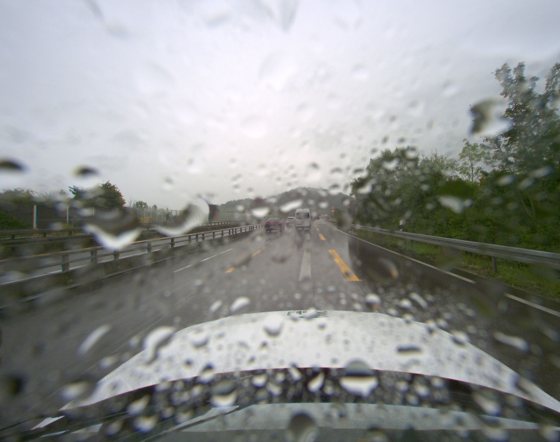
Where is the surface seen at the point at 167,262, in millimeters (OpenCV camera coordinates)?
(-4415, 1649, 10583)

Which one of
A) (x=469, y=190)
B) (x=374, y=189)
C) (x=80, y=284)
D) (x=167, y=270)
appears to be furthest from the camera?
(x=374, y=189)

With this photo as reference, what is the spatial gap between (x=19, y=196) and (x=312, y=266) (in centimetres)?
5046

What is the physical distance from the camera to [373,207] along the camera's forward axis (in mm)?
31241

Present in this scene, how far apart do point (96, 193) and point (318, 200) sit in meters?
42.9

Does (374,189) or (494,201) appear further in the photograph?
(374,189)

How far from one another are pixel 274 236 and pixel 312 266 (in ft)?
57.3

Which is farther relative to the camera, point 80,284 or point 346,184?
point 346,184

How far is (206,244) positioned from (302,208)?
16772 millimetres

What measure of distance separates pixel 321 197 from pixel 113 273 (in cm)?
4836

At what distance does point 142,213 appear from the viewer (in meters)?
54.4

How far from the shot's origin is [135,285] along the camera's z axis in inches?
351

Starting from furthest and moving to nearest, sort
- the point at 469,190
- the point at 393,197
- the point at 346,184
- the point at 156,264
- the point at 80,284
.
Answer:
the point at 346,184, the point at 393,197, the point at 469,190, the point at 156,264, the point at 80,284

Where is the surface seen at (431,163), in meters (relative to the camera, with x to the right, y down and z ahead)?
(10.52, -3.93, 16.11)

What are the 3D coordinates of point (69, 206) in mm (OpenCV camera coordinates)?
(-31830, -2365, 42005)

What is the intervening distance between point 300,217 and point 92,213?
36.5m

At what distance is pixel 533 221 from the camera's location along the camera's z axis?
8390 millimetres

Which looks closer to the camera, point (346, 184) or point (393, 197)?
point (393, 197)

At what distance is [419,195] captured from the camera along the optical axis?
1798 cm

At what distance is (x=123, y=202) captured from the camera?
55.6 metres

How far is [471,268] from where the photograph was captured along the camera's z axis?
6.92 metres

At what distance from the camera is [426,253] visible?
32.7ft

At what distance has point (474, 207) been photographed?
37.9 ft
